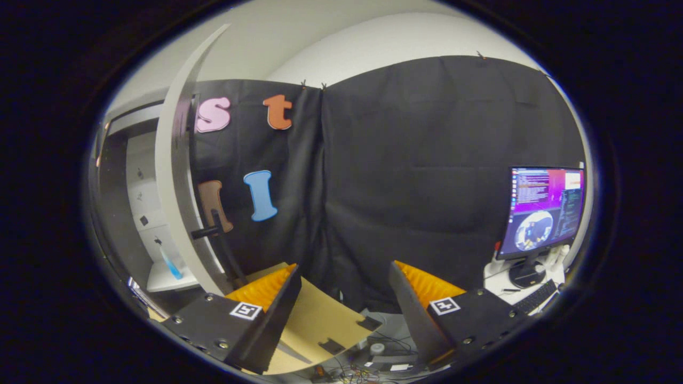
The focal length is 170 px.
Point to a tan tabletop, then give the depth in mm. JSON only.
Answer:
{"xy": [314, 325], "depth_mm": 481}

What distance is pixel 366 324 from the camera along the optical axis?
1.610 ft

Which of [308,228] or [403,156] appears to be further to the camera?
[308,228]

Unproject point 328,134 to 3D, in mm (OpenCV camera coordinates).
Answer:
(-106, -441, 975)

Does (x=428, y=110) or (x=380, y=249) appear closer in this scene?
(x=428, y=110)

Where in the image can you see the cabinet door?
[172,176]

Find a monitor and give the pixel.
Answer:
(544, 210)

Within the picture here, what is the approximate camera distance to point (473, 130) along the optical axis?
508 millimetres

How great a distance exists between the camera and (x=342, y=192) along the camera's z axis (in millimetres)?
1001

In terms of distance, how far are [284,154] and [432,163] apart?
76.0 cm

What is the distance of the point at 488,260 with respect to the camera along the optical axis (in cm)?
55.0

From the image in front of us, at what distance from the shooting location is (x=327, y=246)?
1201mm

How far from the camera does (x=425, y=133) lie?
64.0 cm

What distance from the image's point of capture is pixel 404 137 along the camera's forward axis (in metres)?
0.706

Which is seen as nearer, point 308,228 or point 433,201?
point 433,201

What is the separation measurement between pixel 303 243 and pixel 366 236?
0.400 metres

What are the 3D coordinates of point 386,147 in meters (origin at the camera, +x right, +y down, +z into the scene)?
(0.186, -0.277, 0.773)

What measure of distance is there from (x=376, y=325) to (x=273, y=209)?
82.1cm

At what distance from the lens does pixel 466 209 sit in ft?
1.975

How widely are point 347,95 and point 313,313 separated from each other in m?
1.234
